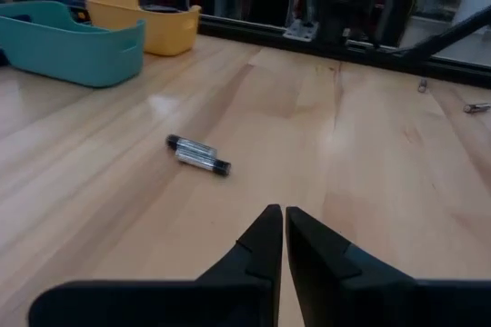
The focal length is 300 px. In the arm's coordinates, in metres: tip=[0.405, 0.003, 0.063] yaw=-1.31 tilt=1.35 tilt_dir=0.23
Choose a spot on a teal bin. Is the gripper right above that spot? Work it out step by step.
Teal bin: pixel (85, 54)
Spot straight below the gripper: (256, 313)
Error right in the image: about -0.181 m
Error up in the image: about 0.223 m
Image right, in the arm's axes = (cos(yaw), sin(yaw)) = (cos(-1.31), sin(-1.31)) = (0.258, -0.966)
Image up, in the arm's axes = (-sin(yaw), cos(yaw)) = (0.966, 0.258)
Move = error right * image right + error up * image up = -0.181 * (0.258, -0.966) + 0.223 * (0.966, 0.258) = (0.169, 0.232) m
New position = tip + move = (0.405, 0.003) + (0.169, 0.232) = (0.574, 0.235) m
Length of the move = sqrt(0.169^2 + 0.232^2) = 0.287 m
Lined up (within 0.02 m)? 0.287 >= 0.02, so no
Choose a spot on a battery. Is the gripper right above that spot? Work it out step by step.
Battery: pixel (189, 157)
Spot straight below the gripper: (256, 313)
Error right in the image: about -0.055 m
Error up in the image: about 0.114 m
Image right, in the arm's axes = (cos(yaw), sin(yaw)) = (cos(-1.31), sin(-1.31)) = (0.258, -0.966)
Image up, in the arm's axes = (-sin(yaw), cos(yaw)) = (0.966, 0.258)
Move = error right * image right + error up * image up = -0.055 * (0.258, -0.966) + 0.114 * (0.966, 0.258) = (0.096, 0.083) m
New position = tip + move = (0.405, 0.003) + (0.096, 0.083) = (0.501, 0.086) m
Length of the move = sqrt(0.096^2 + 0.083^2) = 0.127 m
Lined up (within 0.02 m)? 0.127 >= 0.02, so no
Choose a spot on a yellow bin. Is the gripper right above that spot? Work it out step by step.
Yellow bin: pixel (116, 14)
Spot straight below the gripper: (256, 313)
Error right in the image: about -0.206 m
Error up in the image: about 0.368 m
Image right, in the arm's axes = (cos(yaw), sin(yaw)) = (cos(-1.31), sin(-1.31)) = (0.258, -0.966)
Image up, in the arm's axes = (-sin(yaw), cos(yaw)) = (0.966, 0.258)
Move = error right * image right + error up * image up = -0.206 * (0.258, -0.966) + 0.368 * (0.966, 0.258) = (0.302, 0.294) m
New position = tip + move = (0.405, 0.003) + (0.302, 0.294) = (0.707, 0.297) m
Length of the move = sqrt(0.302^2 + 0.294^2) = 0.421 m
Lined up (within 0.02 m)? 0.421 >= 0.02, so no
